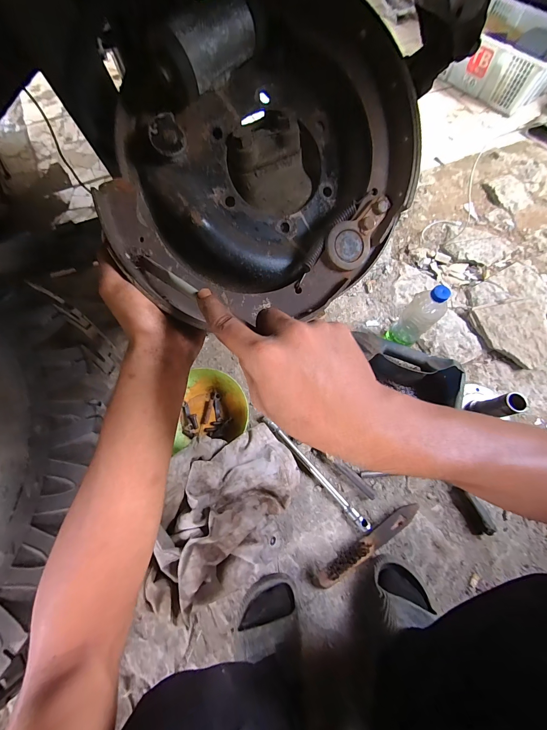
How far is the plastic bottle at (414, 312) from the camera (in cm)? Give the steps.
Opposite edges: (393, 342), (447, 287)
Actual span across the view ≈ 17.0 cm
Span in pixels = sqrt((447 - 393)^2 + (342 - 287)^2) = 77 px
Focal length ≈ 290 px
Depth = focal length * actual span / span in pixels = 290 * 17.0 / 77 = 64.0 cm
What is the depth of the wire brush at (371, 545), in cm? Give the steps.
Opposite edges: (314, 586), (418, 506)
Actual span across the view ≈ 25.1 cm
Span in pixels = sqrt((418 - 314)^2 + (586 - 506)^2) = 131 px
Depth = focal length * actual span / span in pixels = 290 * 25.1 / 131 = 55.6 cm
